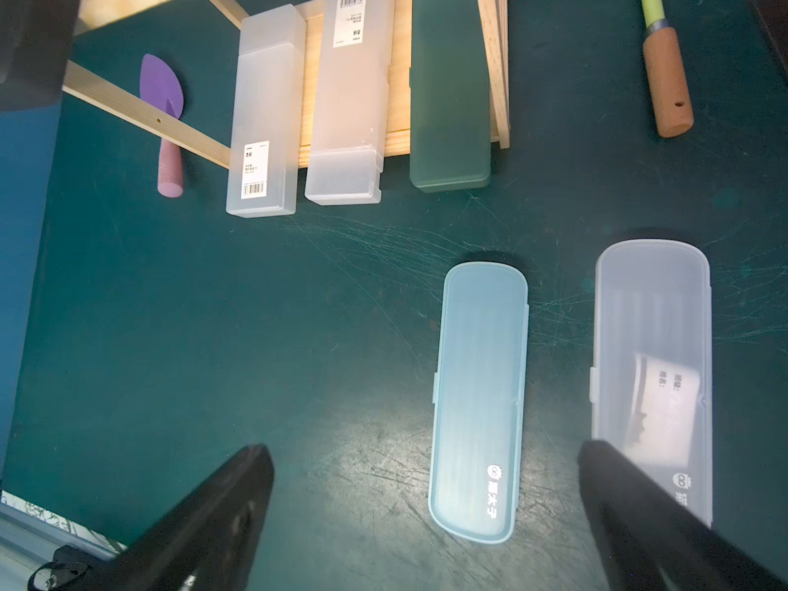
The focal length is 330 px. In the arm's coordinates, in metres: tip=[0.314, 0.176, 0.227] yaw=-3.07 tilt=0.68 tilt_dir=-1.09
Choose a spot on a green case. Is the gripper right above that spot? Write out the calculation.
Green case: pixel (449, 81)
Spot straight below the gripper: (491, 380)
Offset right in the image ~ -0.025 m
Offset up in the image ~ 0.241 m
Image right, in the arm's axes = (cos(yaw), sin(yaw)) = (cos(-3.07), sin(-3.07)) = (-0.997, -0.072)
Image up, in the arm's axes = (-sin(yaw), cos(yaw)) = (0.072, -0.997)
Move = offset right * image right + offset up * image up = -0.025 * (-0.997, -0.072) + 0.241 * (0.072, -0.997) = (0.042, -0.238) m
New position = tip + move = (0.314, 0.176) + (0.042, -0.238) = (0.356, -0.062) m
Length of the move = sqrt(0.042**2 + (-0.238)**2) = 0.242 m
Lined up (within 0.02 m)? 0.242 >= 0.02, so no
